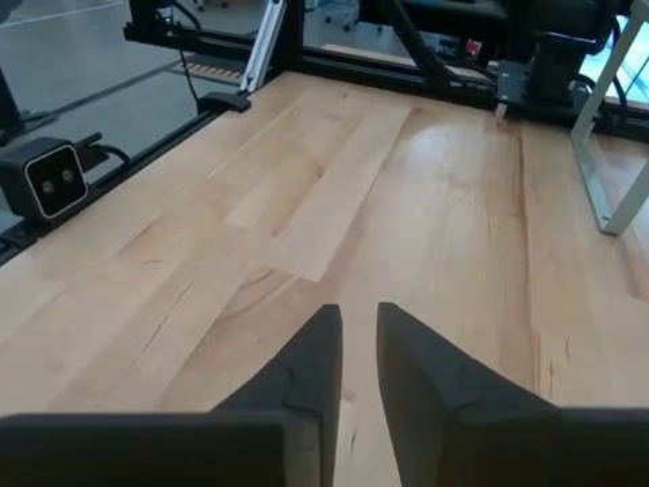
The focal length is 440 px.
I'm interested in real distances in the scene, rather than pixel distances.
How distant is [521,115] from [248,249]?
435 mm

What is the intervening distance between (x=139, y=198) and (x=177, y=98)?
7.757 ft

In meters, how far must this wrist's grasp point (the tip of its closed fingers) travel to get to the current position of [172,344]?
0.170

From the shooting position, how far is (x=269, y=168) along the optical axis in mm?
410

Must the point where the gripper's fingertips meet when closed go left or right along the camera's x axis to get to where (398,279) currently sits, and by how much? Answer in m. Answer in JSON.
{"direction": "right", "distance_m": 0.041}

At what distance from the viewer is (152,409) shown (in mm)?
214

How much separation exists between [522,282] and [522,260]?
0.087 ft

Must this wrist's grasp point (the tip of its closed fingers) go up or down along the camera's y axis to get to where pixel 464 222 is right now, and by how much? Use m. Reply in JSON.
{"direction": "up", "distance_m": 0.037}

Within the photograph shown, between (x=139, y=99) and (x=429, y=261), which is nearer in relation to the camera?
(x=429, y=261)

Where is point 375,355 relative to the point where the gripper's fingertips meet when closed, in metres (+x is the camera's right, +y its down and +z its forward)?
(0.019, 0.045, 0.143)

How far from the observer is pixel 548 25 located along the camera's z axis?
52.3cm

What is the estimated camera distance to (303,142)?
0.461 m

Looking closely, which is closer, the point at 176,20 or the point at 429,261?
the point at 429,261

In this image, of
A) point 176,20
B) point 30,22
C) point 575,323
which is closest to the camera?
point 575,323

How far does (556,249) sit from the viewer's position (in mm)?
350

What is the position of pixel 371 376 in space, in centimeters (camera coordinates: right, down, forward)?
(2.5, 7.3, 24.1)

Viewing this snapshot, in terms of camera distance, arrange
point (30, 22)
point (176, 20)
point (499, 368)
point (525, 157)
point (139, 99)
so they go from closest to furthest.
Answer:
point (499, 368)
point (525, 157)
point (176, 20)
point (139, 99)
point (30, 22)

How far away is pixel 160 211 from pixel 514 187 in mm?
322

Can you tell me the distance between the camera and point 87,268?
0.285m

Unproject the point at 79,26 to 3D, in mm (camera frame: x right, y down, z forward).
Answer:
(-1904, -1684, 3389)

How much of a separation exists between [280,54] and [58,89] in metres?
2.347

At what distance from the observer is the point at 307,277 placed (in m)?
0.298

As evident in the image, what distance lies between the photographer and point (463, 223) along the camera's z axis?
0.366 m

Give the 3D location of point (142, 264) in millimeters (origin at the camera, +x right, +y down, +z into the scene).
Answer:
(-122, 14, 294)

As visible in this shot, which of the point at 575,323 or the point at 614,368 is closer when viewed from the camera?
the point at 614,368

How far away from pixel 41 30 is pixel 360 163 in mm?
3811

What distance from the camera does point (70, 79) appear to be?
2545mm
